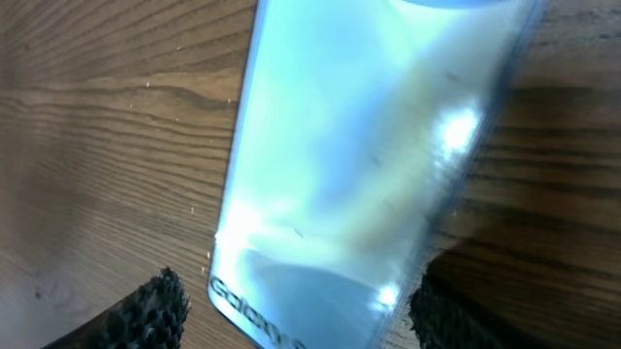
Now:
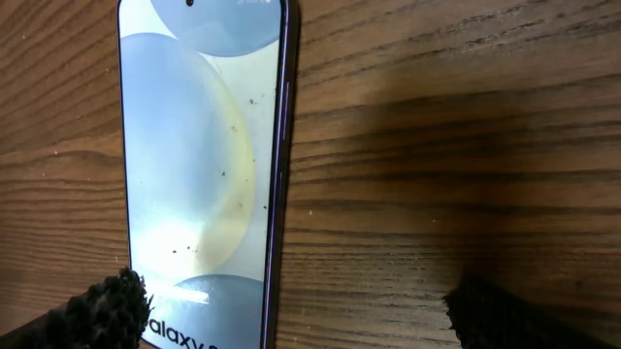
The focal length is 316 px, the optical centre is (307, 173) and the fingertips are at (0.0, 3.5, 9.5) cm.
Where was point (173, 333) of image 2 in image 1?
[252, 312]
